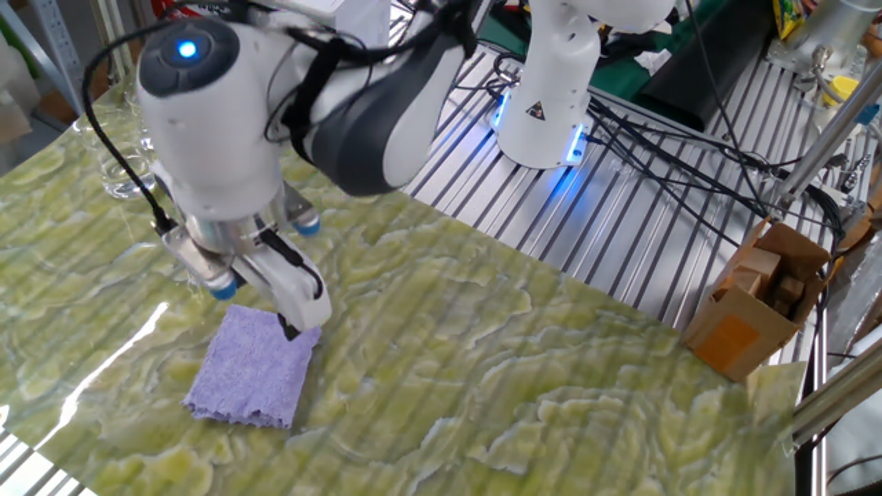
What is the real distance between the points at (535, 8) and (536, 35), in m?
0.042
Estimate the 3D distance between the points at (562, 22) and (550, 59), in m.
0.057
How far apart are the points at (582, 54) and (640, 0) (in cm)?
14.2
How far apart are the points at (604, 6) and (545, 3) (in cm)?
10.1
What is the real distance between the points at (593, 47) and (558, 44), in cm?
5.9
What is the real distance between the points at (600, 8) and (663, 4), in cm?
8.3
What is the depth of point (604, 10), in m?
0.859
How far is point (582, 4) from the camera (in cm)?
88.4
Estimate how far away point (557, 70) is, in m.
0.974
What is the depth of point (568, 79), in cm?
98.4
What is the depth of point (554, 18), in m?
0.932
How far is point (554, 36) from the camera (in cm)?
94.4
